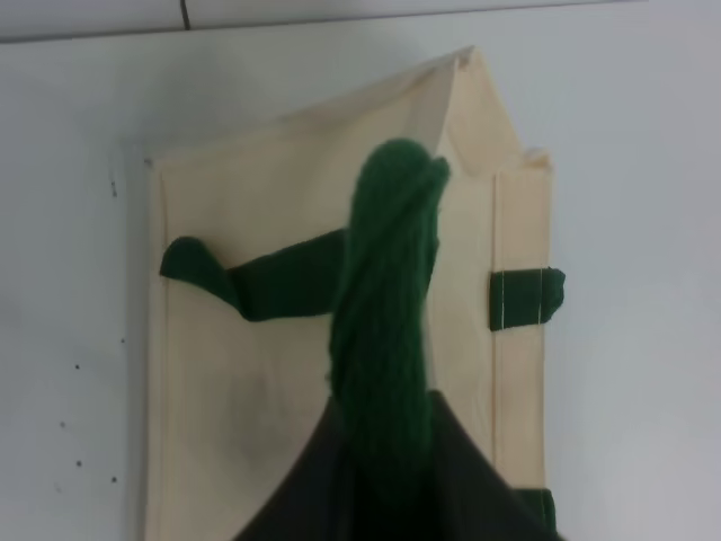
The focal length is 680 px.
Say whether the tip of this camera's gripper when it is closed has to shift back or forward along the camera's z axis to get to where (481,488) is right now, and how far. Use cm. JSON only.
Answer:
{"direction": "back", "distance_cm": 3.5}

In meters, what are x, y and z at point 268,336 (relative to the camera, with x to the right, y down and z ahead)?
(-0.064, 0.040, 0.442)

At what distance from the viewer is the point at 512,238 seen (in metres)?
0.462

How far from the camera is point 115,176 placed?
1.518ft

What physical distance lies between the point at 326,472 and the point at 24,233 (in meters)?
0.422

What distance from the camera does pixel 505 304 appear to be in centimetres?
45.6

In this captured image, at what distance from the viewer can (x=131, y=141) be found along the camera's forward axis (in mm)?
468

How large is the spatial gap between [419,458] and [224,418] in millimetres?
360

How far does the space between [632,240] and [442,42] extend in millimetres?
198

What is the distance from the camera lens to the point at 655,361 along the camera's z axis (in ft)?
1.560

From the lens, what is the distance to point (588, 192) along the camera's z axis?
1.606ft

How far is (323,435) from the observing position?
103mm

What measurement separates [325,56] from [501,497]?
0.448 metres

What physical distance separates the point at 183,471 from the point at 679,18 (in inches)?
18.95

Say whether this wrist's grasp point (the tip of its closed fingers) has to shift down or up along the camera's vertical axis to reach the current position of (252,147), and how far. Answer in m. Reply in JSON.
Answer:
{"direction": "up", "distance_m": 0.116}

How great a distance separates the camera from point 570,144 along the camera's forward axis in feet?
1.619

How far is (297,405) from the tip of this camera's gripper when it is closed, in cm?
31.9

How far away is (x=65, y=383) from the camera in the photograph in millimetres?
438

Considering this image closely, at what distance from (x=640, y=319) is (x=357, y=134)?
0.768 feet

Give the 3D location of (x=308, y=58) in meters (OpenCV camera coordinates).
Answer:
(-0.042, -0.155, 0.491)

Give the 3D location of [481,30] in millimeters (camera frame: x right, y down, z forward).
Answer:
(84, -179, 504)

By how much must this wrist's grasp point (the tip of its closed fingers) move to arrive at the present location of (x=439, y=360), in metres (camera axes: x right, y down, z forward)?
(0.044, 0.025, 0.315)
